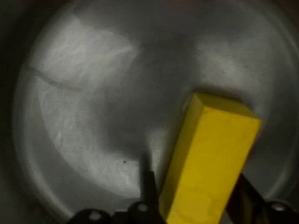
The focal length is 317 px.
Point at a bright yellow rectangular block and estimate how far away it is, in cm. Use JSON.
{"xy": [212, 161], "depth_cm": 14.3}
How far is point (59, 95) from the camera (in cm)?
15.8
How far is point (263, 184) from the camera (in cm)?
17.5
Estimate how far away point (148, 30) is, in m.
0.14
